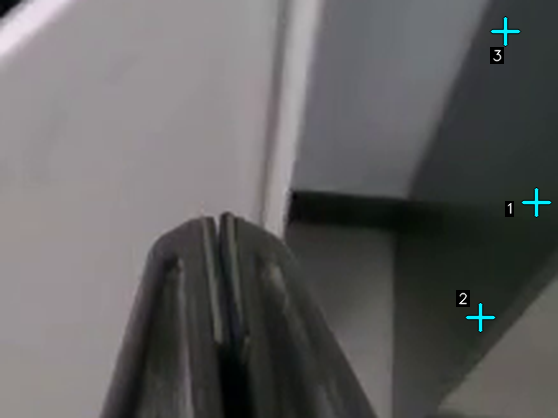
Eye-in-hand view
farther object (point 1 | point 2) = point 2
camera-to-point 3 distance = 30.2 inches
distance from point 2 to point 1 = 6.4 inches
